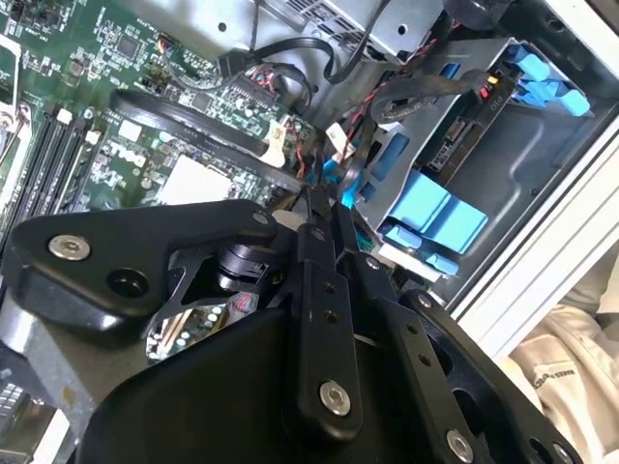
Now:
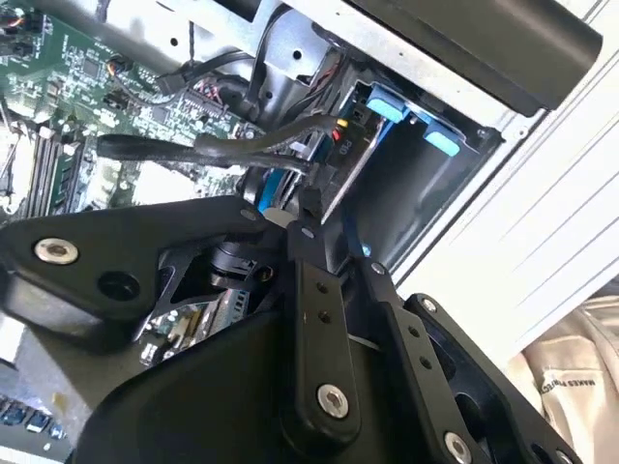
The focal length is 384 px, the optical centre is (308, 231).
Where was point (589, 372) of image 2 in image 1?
[567, 363]
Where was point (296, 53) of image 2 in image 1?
[401, 28]
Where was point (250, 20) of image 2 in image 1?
out of view
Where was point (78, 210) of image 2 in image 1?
[86, 210]
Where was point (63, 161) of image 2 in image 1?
[84, 151]
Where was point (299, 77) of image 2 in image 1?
[400, 53]
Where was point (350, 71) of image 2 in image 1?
[463, 43]
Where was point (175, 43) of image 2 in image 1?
[223, 29]
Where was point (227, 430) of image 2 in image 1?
on the gripper
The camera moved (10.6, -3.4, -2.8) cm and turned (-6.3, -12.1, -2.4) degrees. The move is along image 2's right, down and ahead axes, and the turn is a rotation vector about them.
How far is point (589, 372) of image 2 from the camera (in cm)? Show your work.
Match in image 1: (567, 363)
Lens distortion: small
With the camera's turn undone = (567, 363) rotated by (6.3, 12.1, 2.4) degrees = (687, 351)
Shift in x = 687 - 589 = 98 px
Pixels from centre = 687 - 308 = 379 px
Depth = (focal length · move right - pixels from centre · move ahead) / shift = (384 · 10.6 - 379 · (-2.8)) / 98 = (4070.4 - (-1061.2)) / 98 = 5131.6 / 98 = 52.4 cm
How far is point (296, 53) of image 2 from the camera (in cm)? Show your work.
Match in image 1: (401, 28)
Lens distortion: small
With the camera's turn undone = (401, 28) rotated by (6.3, 12.1, 2.4) degrees = (515, -44)
Shift in x = 515 - 296 = 219 px
Pixels from centre = 515 - 308 = 207 px
Depth = (focal length · move right - pixels from centre · move ahead) / shift = (384 · 10.6 - 207 · (-2.8)) / 219 = (4070.4 - (-579.6)) / 219 = 4650 / 219 = 21.2 cm
